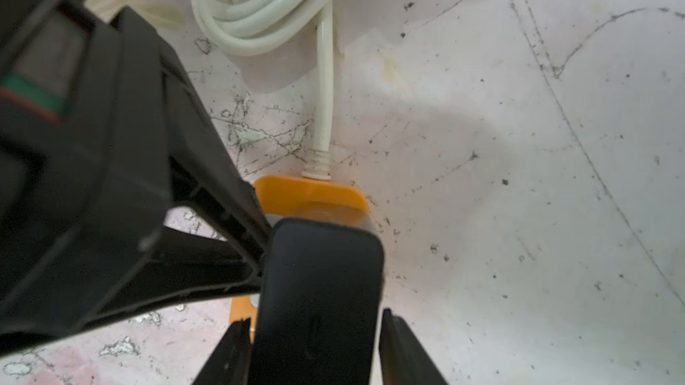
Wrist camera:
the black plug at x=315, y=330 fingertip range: 16 millimetres
